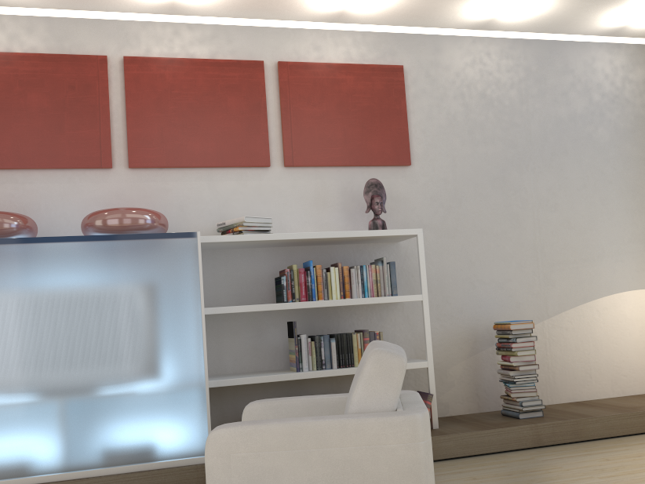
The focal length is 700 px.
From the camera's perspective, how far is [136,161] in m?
4.85

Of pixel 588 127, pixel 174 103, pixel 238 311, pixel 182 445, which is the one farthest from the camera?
pixel 588 127

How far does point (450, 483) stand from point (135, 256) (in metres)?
2.26

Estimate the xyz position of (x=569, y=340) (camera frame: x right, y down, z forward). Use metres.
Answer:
(2.01, 0.80, 5.65)

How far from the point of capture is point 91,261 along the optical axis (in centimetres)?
408

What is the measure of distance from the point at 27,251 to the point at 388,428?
7.94ft

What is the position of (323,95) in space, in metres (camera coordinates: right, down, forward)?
(0.01, -1.11, 5.29)

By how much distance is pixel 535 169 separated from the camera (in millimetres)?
5757

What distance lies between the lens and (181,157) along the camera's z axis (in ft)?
16.2

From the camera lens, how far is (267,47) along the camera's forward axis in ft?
17.2

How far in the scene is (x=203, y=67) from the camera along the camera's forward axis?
506cm

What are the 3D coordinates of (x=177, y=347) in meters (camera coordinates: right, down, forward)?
(-0.87, 0.64, 4.15)

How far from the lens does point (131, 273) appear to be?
4.13 meters

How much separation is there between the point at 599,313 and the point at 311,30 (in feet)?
10.7

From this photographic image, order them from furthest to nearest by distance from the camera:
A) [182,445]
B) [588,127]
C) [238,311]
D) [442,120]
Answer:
1. [588,127]
2. [442,120]
3. [238,311]
4. [182,445]

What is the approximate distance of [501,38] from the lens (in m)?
5.81

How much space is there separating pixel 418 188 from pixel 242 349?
6.05ft

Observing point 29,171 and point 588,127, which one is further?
point 588,127

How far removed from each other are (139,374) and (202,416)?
0.45 m

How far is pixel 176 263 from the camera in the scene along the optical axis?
421cm

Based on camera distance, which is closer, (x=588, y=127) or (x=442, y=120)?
(x=442, y=120)

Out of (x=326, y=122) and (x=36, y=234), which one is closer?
(x=36, y=234)

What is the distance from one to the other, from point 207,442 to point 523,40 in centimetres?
451
